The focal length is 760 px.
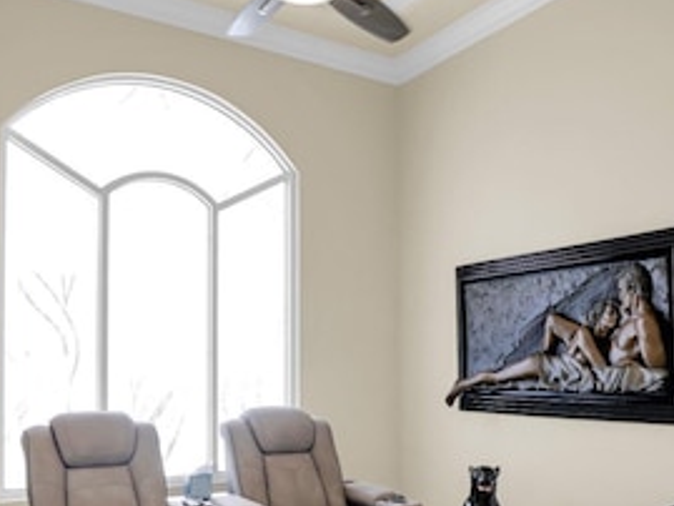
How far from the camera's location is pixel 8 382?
177 inches

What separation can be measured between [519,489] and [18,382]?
120 inches

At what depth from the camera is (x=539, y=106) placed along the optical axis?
15.1 feet

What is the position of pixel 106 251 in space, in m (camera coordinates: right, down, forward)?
(-1.44, 0.02, 4.95)

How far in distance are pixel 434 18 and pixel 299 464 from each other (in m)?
3.02

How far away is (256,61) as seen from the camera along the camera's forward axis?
5354 mm

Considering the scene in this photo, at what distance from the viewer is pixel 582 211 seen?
4.21m

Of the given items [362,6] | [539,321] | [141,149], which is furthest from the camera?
[141,149]

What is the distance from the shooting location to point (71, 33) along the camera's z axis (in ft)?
15.6

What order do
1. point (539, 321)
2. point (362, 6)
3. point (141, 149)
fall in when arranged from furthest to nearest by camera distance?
1. point (141, 149)
2. point (539, 321)
3. point (362, 6)

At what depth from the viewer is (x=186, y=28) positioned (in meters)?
5.11

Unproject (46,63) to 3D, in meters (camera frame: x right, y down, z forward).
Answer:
(-1.64, -1.04, 4.67)

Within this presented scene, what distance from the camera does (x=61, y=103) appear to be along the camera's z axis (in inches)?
191

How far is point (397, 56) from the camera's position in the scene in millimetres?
5774

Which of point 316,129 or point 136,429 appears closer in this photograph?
point 136,429

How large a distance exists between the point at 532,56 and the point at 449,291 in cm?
156

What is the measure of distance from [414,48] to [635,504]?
3.49 meters

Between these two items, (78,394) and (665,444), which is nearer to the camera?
(665,444)

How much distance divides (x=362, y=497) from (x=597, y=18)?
116 inches

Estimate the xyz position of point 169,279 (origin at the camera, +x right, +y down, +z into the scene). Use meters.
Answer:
(-1.10, 0.20, 5.17)

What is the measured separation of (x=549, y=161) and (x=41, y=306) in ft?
10.3

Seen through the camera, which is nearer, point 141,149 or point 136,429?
point 136,429

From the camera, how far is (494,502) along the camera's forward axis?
4139mm
